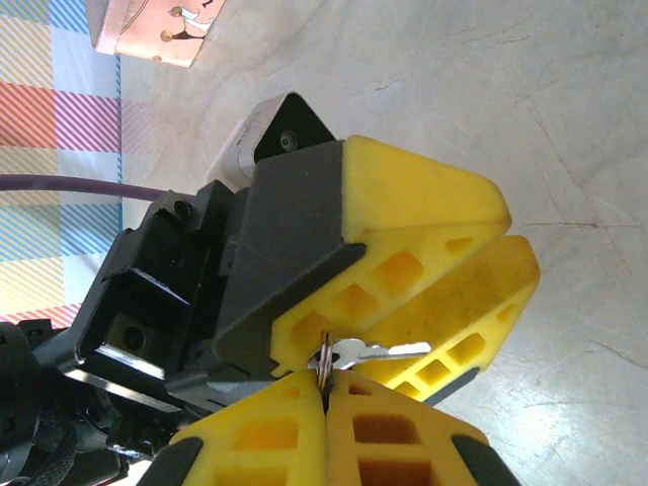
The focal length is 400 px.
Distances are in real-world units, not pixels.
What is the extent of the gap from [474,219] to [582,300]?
0.341 feet

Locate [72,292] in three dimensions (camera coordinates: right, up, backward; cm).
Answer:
(-42.9, -8.3, -68.5)

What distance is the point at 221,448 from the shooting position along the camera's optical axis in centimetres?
6.1

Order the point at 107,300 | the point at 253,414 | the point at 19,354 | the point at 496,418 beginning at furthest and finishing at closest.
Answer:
the point at 496,418 → the point at 19,354 → the point at 107,300 → the point at 253,414

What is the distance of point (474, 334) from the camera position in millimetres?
111

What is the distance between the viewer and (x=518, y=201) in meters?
0.169

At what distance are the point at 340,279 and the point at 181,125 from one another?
40.5 centimetres

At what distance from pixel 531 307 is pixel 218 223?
0.134 meters

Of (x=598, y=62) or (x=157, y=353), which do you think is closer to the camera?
(x=157, y=353)

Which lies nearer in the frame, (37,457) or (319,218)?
(319,218)

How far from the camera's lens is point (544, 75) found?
0.157 m

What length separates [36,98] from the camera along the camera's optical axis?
0.589 m

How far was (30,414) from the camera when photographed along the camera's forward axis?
0.422ft

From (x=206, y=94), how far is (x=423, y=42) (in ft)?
0.813

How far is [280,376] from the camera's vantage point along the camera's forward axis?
0.310ft

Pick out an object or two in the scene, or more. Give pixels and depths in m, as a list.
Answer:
- key [378, 352]: 0.103 m

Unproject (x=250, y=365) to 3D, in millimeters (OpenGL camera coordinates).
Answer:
(-15, -27, -89)

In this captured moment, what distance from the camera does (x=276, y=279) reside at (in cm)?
7.9
